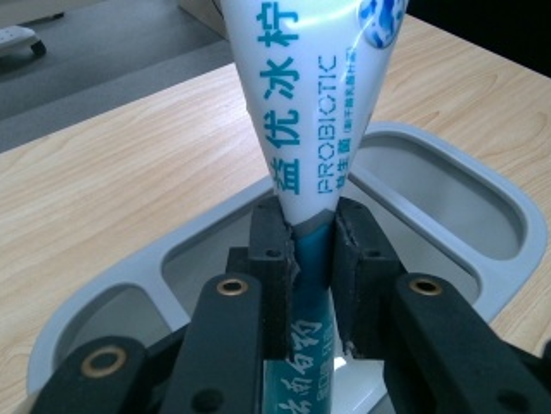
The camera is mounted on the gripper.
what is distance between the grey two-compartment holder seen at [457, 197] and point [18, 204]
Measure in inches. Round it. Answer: My estimate is 11in.
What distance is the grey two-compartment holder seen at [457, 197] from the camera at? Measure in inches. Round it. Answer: Looks like 6in.
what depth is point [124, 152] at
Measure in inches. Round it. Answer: Point [124, 152] sits about 12in away.
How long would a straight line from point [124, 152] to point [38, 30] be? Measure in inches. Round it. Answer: Looks like 75in.
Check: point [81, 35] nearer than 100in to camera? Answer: yes
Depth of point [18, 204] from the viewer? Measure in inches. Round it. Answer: 10in from the camera.
